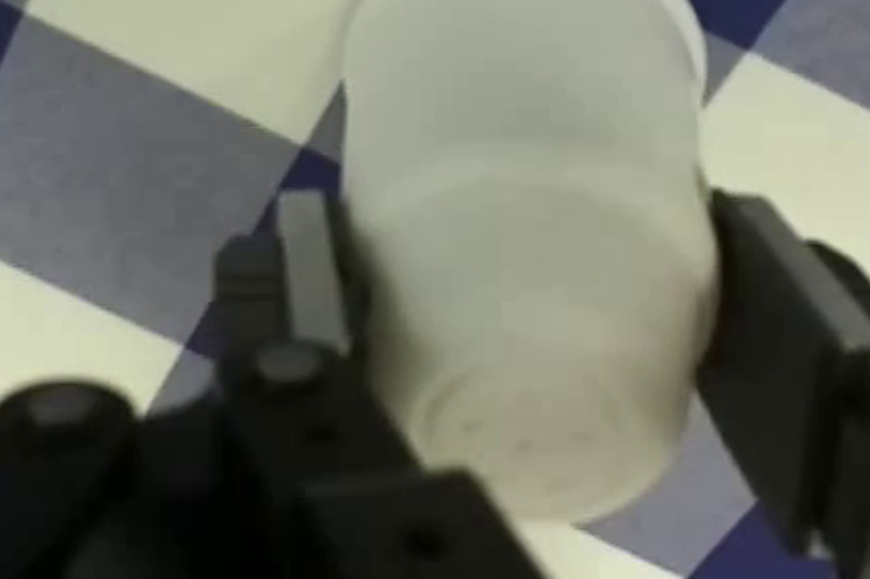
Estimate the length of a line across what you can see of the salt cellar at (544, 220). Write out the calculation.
Actual span ~ 3.7 cm
Edges: (351, 232), (707, 210)
Apparent span = sqrt((707 - 351)**2 + (232 - 210)**2) = 357 px
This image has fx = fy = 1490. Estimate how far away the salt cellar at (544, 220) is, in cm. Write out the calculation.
Depth = focal length * actual span / apparent span = 1490 * 3.7 / 357 = 15.4 cm
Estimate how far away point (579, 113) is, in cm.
15.9
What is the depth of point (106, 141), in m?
0.218
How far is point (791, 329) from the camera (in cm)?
14.2
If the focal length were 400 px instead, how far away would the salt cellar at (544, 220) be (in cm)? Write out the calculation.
Depth = focal length * actual span / apparent span = 400 * 3.7 / 357 = 4.1 cm
